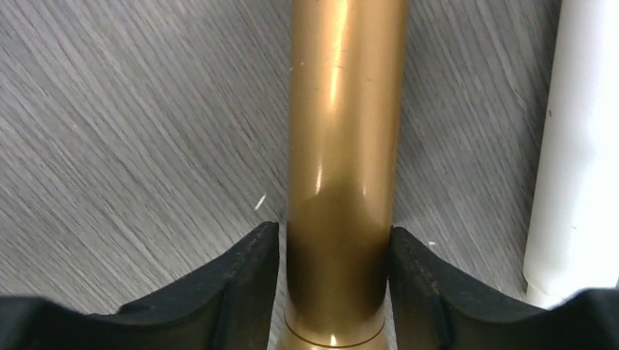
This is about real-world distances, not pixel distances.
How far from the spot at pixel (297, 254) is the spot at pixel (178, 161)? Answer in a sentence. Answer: The spot at pixel (297, 254) lies at a distance from the spot at pixel (178, 161) of about 2.2in.
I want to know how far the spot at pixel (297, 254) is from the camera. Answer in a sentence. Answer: From the look of it, the spot at pixel (297, 254) is 5.1in from the camera.
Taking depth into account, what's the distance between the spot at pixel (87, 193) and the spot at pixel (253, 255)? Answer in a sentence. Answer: In the real scene, the spot at pixel (87, 193) and the spot at pixel (253, 255) are separated by 3.1in, point to point.
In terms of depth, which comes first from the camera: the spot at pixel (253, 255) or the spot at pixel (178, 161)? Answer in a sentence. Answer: Between the spot at pixel (253, 255) and the spot at pixel (178, 161), the one closer to the camera is the spot at pixel (253, 255).
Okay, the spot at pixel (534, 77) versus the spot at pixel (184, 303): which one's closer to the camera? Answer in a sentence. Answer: Between the spot at pixel (534, 77) and the spot at pixel (184, 303), the one closer to the camera is the spot at pixel (184, 303).
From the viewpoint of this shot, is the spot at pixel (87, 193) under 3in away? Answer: No
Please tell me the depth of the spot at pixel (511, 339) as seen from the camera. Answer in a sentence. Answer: The spot at pixel (511, 339) has a depth from the camera of 1.8in.
